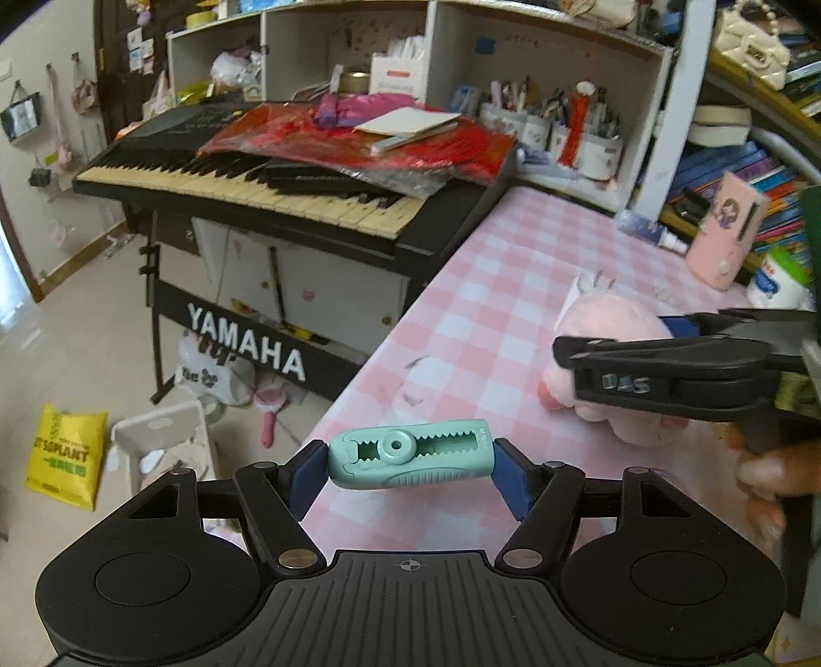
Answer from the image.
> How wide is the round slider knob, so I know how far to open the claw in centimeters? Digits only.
1.4
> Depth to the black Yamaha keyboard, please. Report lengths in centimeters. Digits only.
44.9
